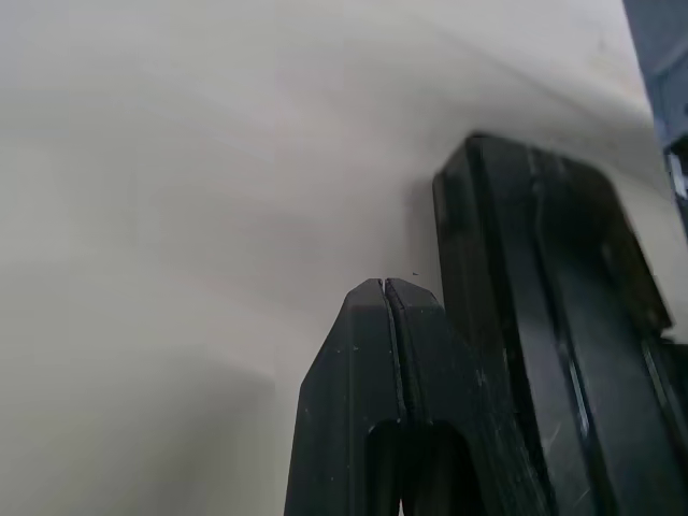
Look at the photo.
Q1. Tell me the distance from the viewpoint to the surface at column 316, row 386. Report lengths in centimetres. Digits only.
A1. 6.3

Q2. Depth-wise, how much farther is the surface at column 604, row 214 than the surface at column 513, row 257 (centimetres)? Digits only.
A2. 3.0

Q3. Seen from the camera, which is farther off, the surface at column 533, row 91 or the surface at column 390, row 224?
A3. surface at column 533, row 91

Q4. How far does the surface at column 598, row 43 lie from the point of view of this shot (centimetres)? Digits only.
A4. 30.4

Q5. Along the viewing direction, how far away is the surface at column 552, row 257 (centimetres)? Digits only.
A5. 14.1

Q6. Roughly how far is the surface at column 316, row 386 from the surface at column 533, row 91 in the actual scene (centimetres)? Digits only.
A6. 23.6

